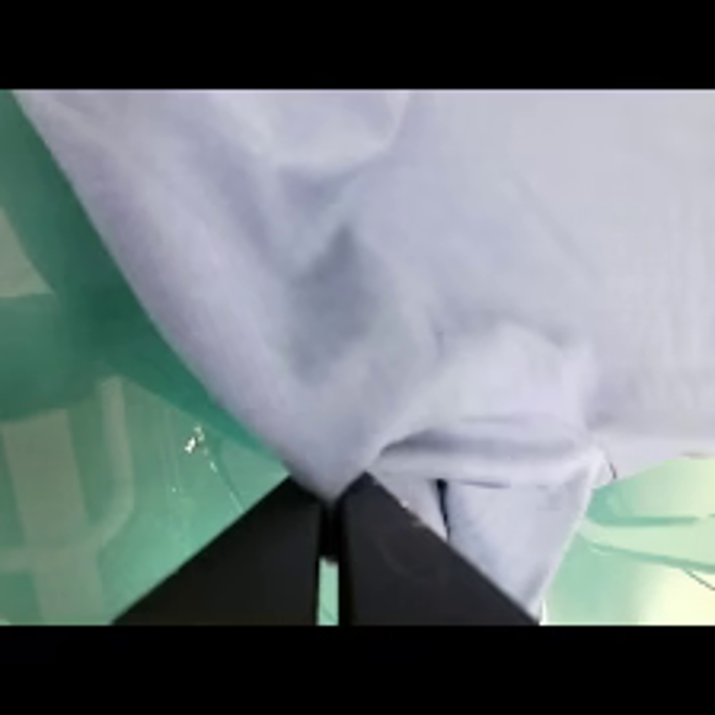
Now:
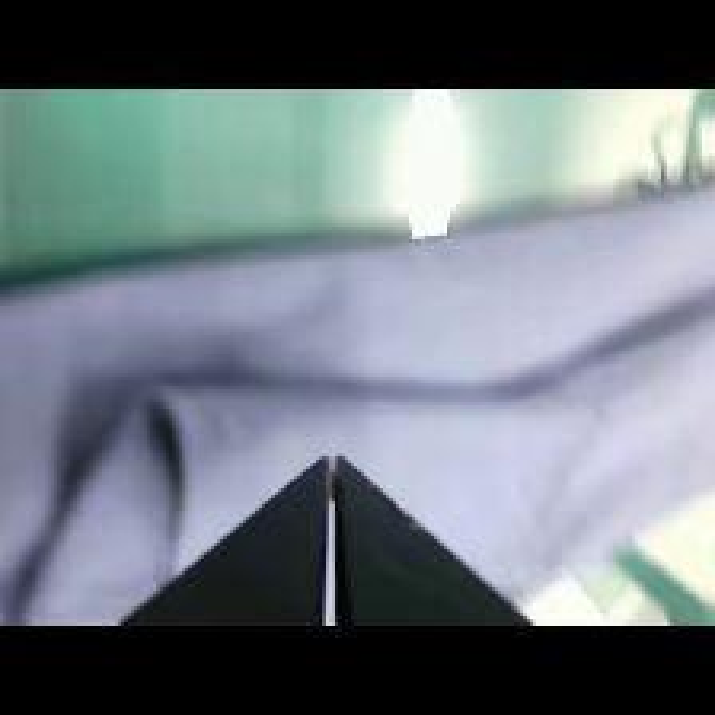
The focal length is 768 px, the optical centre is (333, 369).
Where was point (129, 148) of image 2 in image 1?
out of view
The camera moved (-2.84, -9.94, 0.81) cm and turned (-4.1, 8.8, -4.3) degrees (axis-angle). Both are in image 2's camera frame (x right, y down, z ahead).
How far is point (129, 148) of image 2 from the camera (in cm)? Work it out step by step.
Same point in image 1: out of view, so can't triangulate
Estimated depth ≈ 22.7 cm
